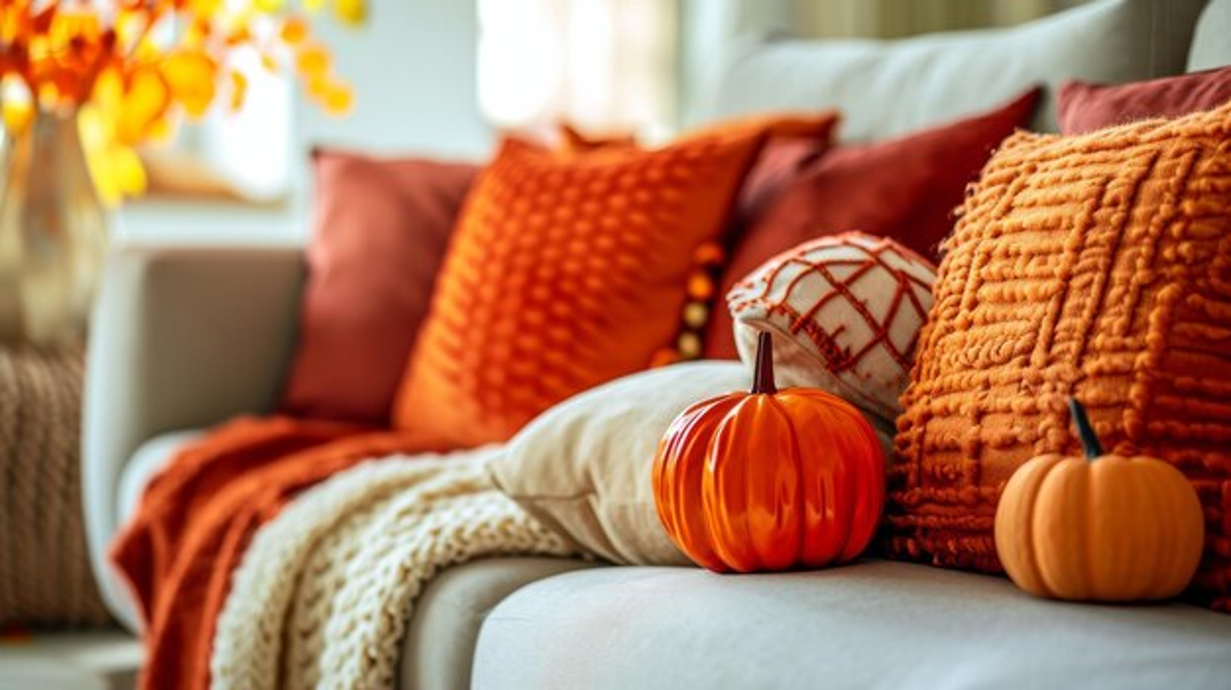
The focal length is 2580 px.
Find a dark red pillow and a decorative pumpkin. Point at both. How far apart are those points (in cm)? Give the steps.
Dark red pillow: pixel (866, 199), depth ≈ 279.2 cm
Decorative pumpkin: pixel (769, 478), depth ≈ 210.3 cm
Difference across the image ≈ 30.4 cm
Depth difference = 279.2 - 210.3 = 68.9 cm
Distance = sqrt(difference across the image^2 + depth difference^2) = sqrt(30.4^2 + 68.9^2) = 75.3 cm
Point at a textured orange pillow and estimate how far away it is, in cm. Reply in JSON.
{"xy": [569, 276], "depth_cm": 297.9}
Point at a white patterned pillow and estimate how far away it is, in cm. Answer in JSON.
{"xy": [838, 317], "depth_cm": 222.7}
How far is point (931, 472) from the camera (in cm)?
212.5
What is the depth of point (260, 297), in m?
3.53
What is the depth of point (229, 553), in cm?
268.1
